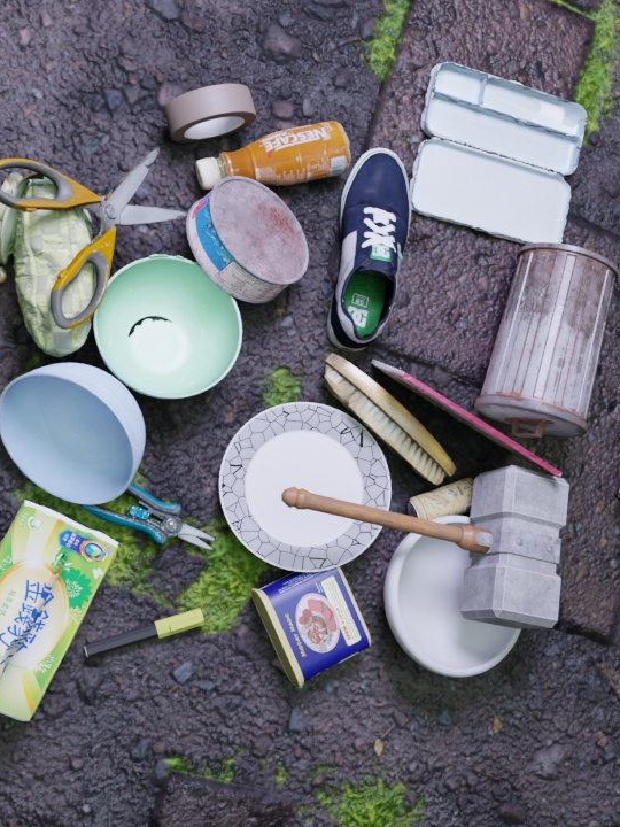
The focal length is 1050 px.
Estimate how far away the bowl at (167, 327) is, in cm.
109.5
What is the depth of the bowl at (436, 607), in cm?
118.6
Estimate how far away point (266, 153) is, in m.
1.127
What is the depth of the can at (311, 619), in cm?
114.8
